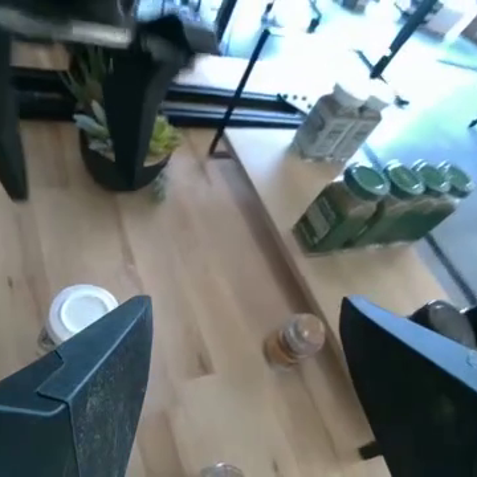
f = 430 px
### Looking at the spice jar located at [296, 342], how wide is it? (Unit: metres) A rough figure will do. Digits only.
0.03

### Looking at this photo, what's the depth of the spice jar located at [296, 342]? (Unit: metres) A rough figure will do. Digits only.
0.39

